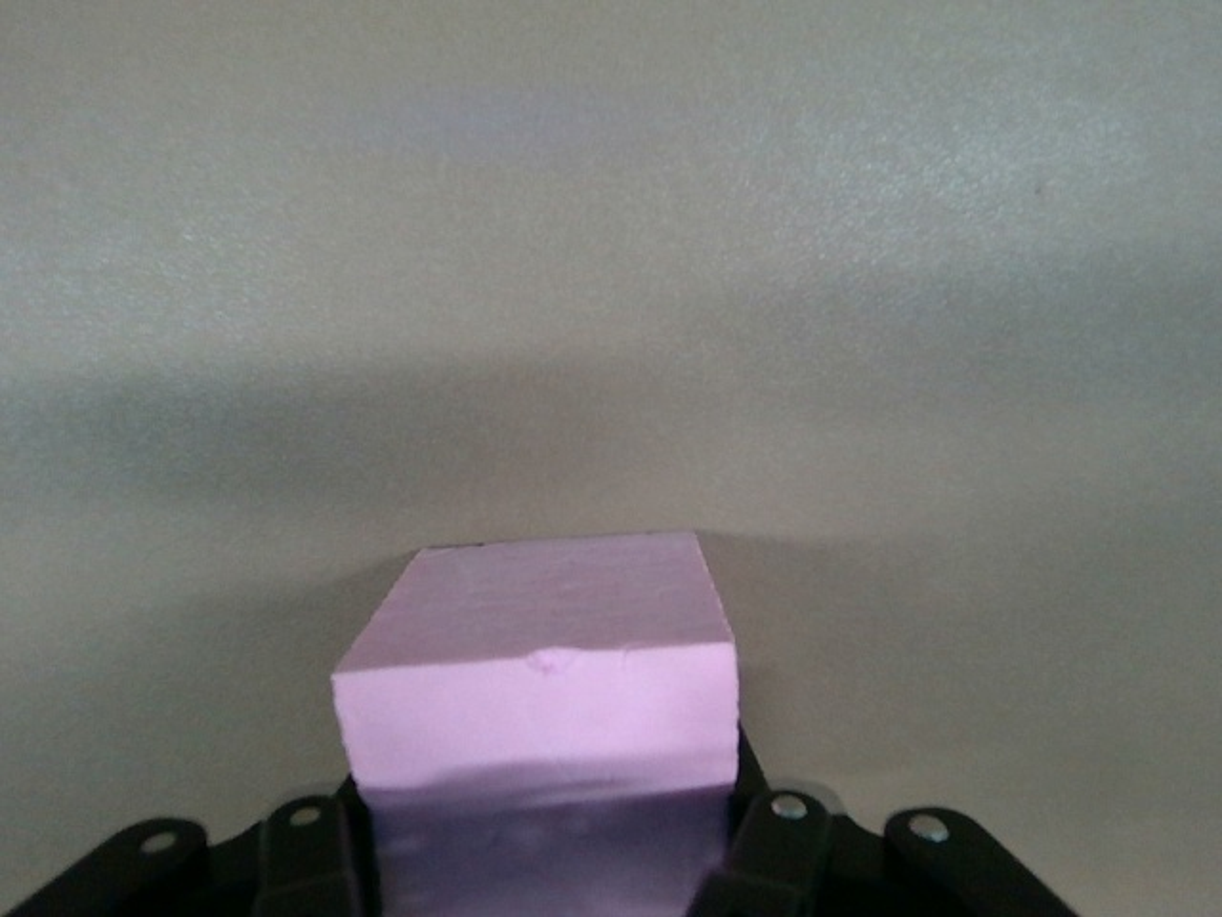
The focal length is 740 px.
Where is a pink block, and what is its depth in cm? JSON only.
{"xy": [537, 692], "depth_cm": 11.3}
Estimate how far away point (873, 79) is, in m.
0.15
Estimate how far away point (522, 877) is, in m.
0.12
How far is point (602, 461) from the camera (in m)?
0.17
